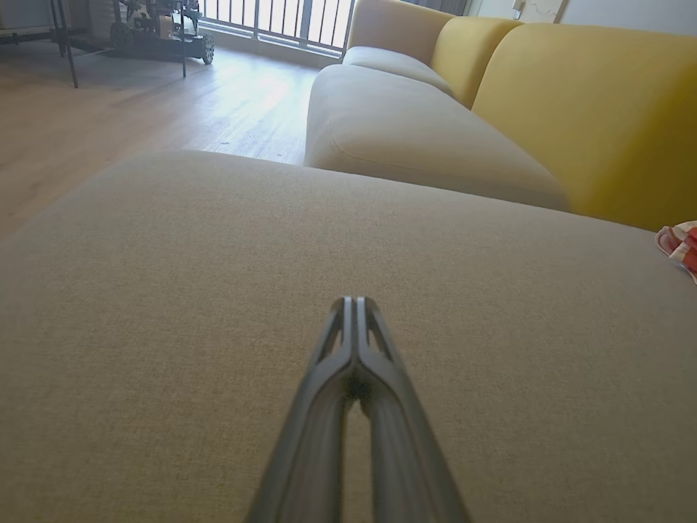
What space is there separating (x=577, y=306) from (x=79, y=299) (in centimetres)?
39.6

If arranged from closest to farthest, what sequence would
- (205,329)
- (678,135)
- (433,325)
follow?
1. (205,329)
2. (433,325)
3. (678,135)

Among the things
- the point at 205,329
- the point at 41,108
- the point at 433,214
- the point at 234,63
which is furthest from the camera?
the point at 234,63

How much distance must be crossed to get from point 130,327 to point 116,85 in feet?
7.10

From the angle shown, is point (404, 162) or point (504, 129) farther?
point (504, 129)

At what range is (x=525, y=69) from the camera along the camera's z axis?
45.31 inches

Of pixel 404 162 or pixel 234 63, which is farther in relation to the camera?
pixel 234 63

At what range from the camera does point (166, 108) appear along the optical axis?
1.69m

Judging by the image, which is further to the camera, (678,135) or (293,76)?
(293,76)

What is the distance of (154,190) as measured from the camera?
36.5 centimetres

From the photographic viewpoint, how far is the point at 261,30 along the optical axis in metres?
3.43

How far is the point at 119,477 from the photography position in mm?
167

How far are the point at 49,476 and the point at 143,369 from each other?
0.203 feet

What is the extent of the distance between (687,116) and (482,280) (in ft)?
2.12

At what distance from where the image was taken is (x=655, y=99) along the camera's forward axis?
64.5 cm

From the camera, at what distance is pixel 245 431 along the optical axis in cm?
19.2

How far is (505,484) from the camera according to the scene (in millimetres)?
199

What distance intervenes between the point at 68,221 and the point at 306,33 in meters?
3.85

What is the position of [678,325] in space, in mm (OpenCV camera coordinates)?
(315, 61, 328)

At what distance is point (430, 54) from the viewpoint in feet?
8.08

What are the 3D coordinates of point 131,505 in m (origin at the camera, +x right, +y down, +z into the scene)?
(-0.099, 0.112, 0.162)

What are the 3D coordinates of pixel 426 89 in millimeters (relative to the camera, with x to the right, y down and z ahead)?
(290, -641, 1302)

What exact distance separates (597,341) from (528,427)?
0.384 ft
